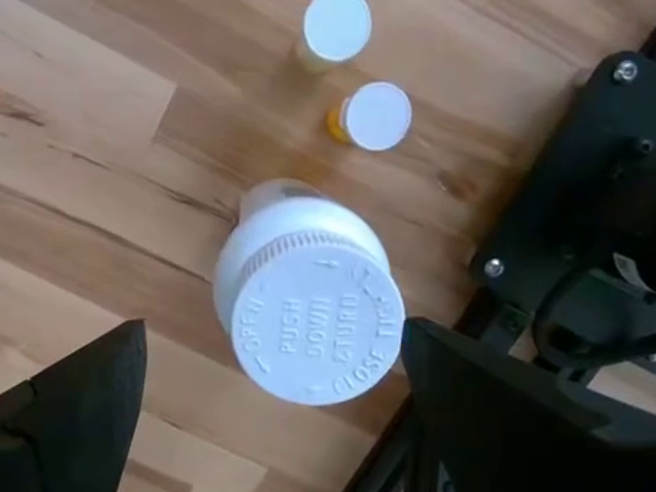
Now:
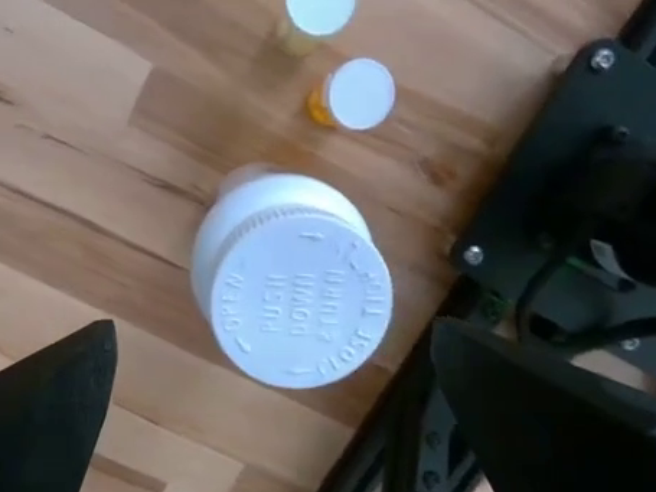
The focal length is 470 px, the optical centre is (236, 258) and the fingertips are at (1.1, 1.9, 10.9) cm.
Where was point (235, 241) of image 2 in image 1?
[256, 269]
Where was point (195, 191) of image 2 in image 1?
[217, 205]
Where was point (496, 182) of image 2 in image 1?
[518, 194]
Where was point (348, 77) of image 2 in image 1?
[365, 100]
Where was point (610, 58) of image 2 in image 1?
[633, 70]
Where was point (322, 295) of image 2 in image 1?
[337, 318]
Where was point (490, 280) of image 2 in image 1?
[510, 292]
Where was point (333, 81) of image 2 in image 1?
[351, 104]
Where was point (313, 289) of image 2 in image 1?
[328, 313]
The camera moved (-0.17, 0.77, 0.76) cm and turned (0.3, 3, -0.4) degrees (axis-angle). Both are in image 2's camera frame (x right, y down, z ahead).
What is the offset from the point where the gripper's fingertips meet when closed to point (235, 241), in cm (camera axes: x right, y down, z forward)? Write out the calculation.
In image 1: (256, 269)
Lens distortion: small
Without the rotation = (256, 269) rotated by (-0.3, -3, 0.4) degrees = (231, 272)
Disparity in y = 272 - 241 = 31 px
Pixels from centre = 272 - 258 = 14 px
Depth = (focal length · move down - pixels from centre · move ahead) / disparity = (470 · 0.77 - 14 · 0.76) / 31 = (361.9 - 10.64) / 31 = 351.26 / 31 = 11.3 cm
Right of the camera = (x - centre x) · depth / focal length = (235 - 236) · 11.3 / 470 = 0.0 cm
Down from the camera = (y - centre y) · depth / focal length = (241 - 258) · 11.3 / 470 = -0.4 cm
Offset = (right, down, depth) - fingertips = (0.0, -0.4, 11.3) - (1.1, 1.9, 10.9) = (-1.1, -2.3, 0.4) cm
Between the fingers? no
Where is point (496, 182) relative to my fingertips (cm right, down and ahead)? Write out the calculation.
In image 1: (518, 194)
Lens distortion: small
Without the rotation = (518, 194) rotated by (-0.3, -3, 0.4) degrees = (486, 200)
Disparity in y = 200 - 182 = 18 px
Pixels from centre = 200 - 258 = -58 px
Depth = (focal length · move down - pixels from centre · move ahead) / disparity = (470 · 0.77 - (-58) · 0.76) / 18 = (361.9 - (-44.08)) / 18 = 405.98 / 18 = 22.6 cm
Right of the camera = (x - centre x) · depth / focal length = (496 - 236) · 22.6 / 470 = 12.5 cm
Down from the camera = (y - centre y) · depth / focal length = (182 - 258) · 22.6 / 470 = -3.7 cm
Offset = (right, down, depth) - fingertips = (12.5, -3.7, 22.6) - (1.1, 1.9, 10.9) = (11.4, -5.6, 11.7) cm
Between the fingers? no
